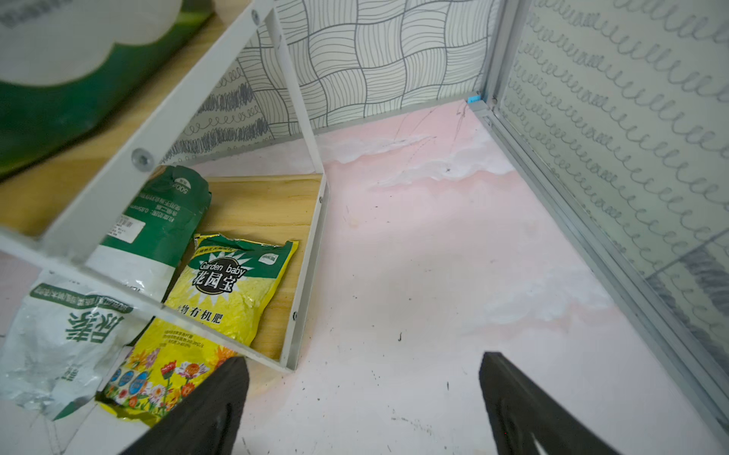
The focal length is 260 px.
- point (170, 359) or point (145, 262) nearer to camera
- Point (170, 359).
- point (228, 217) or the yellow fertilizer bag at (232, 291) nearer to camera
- The yellow fertilizer bag at (232, 291).
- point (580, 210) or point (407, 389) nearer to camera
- Point (407, 389).
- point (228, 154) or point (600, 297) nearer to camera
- Point (600, 297).
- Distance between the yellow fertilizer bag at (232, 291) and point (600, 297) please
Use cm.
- About 33.1 cm.
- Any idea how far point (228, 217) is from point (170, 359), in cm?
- About 15.2 cm.
